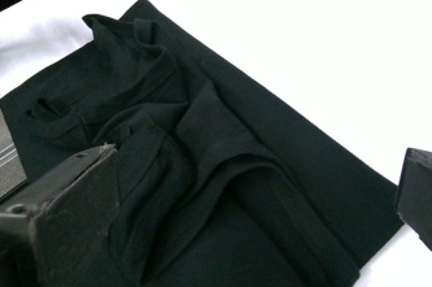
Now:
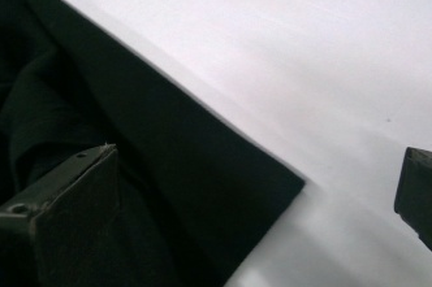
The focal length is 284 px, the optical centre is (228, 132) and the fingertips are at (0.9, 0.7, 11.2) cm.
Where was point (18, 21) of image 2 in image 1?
[180, 56]
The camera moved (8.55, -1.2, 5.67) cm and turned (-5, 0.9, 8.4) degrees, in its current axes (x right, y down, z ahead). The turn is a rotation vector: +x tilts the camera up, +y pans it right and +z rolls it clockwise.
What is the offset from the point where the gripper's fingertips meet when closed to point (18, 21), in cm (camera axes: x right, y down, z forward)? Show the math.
Same point in image 1: (180, 56)
Lens distortion: small
Without the rotation = (180, 56) rotated by (5, -0.9, -8.4) degrees = (161, 37)
Disparity in x = 161 - 18 = 143 px
Pixels from centre = 161 - 228 = -67 px
Depth = (focal length × move right - pixels from centre × move ahead) / disparity = (284 × 8.55 - (-67) × 5.67) / 143 = (2428.2 - (-379.89)) / 143 = 2808.09 / 143 = 19.6 cm
Right of the camera ≈ -14.6 cm
Down from the camera ≈ -7.8 cm
Offset = (right, down, depth) - fingertips = (-14.6, -7.8, 19.6) - (0.9, 0.7, 11.2) = (-15.5, -8.5, 8.4) cm
If I closed now, would that point be between the fingertips? no
